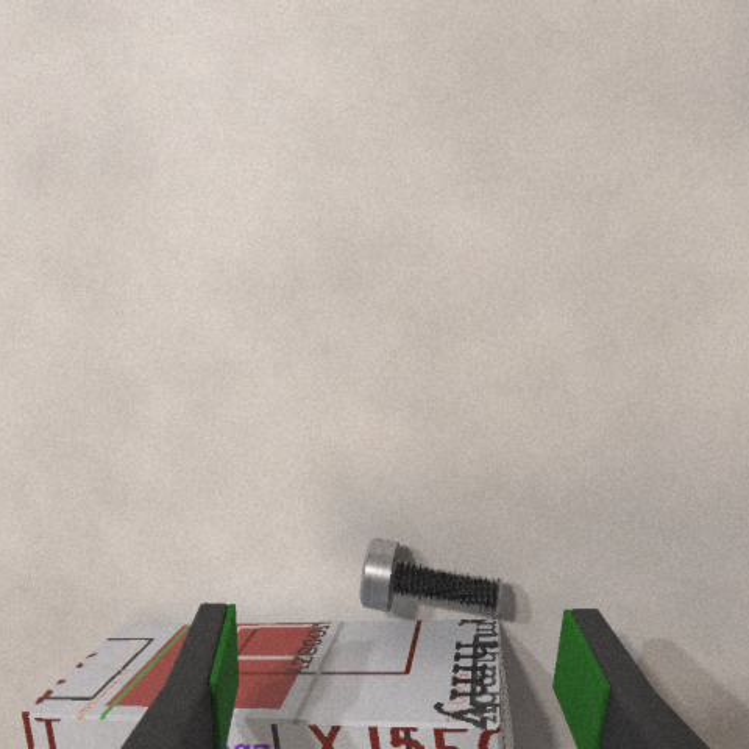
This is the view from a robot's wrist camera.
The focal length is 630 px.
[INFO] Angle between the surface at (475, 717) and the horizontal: 88 degrees
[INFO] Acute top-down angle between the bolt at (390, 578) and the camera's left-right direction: 5 degrees
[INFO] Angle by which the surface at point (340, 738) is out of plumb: 90 degrees
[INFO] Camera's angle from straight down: 12 degrees
